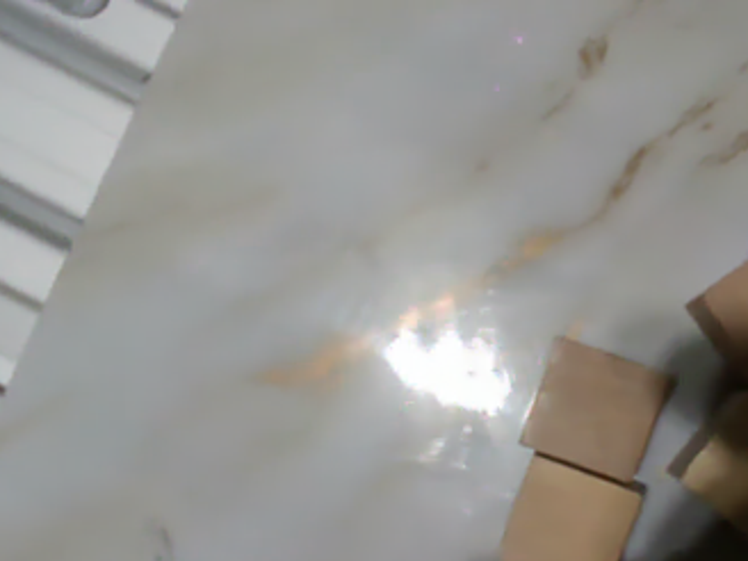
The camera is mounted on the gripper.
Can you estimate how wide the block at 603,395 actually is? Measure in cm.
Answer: 3.0 cm
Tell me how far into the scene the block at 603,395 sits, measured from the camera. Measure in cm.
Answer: 26.0 cm
